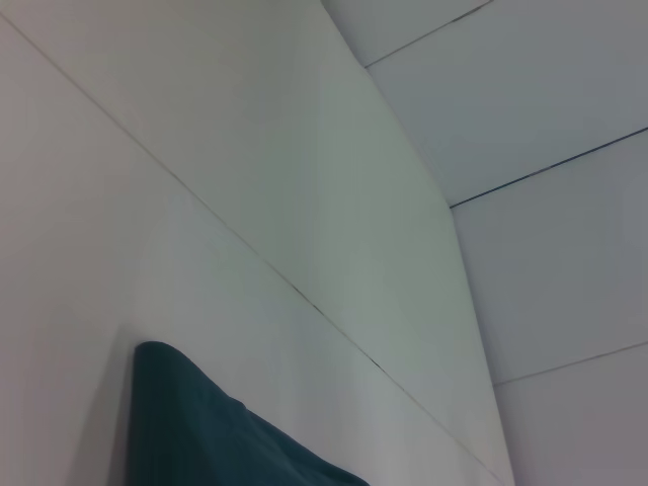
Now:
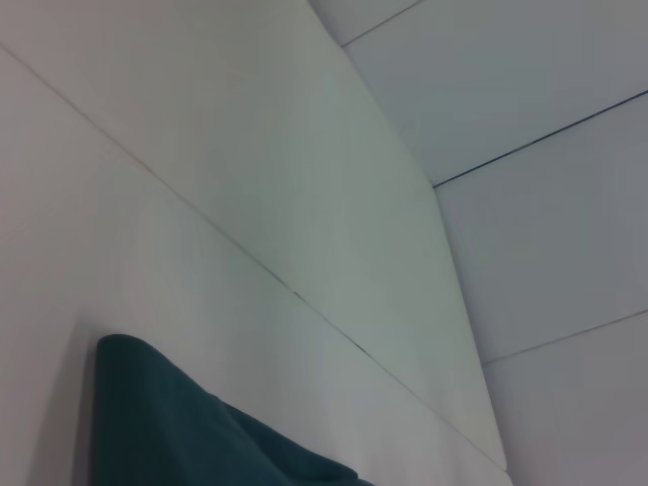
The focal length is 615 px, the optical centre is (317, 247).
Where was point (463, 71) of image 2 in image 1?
[484, 95]
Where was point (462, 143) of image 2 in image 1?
[480, 165]
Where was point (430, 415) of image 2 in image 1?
[442, 434]
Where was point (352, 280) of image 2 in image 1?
[370, 297]
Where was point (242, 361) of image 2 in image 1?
[265, 373]
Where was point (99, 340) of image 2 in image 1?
[137, 347]
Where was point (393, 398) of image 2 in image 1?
[406, 415]
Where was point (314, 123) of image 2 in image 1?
[337, 142]
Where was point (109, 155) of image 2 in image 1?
[150, 171]
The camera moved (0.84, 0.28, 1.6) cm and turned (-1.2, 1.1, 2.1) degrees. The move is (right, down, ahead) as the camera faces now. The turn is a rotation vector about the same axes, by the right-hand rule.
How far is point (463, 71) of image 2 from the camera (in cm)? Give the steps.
Match in image 1: (484, 95)
Lens distortion: small
Corrected for the turn = (484, 95) rotated by (1.2, -1.1, -2.1) degrees = (466, 76)
Disparity in y = 76 - 71 = 5 px, too small to triangulate
Depth by eye ~ 103.7 cm
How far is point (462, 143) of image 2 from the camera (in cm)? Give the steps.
Match in image 1: (480, 165)
Lens distortion: small
Corrected for the turn = (480, 165) rotated by (1.2, -1.1, -2.1) degrees = (465, 147)
Disparity in y = 147 - 143 = 4 px, too small to triangulate
Depth by eye ~ 116.3 cm
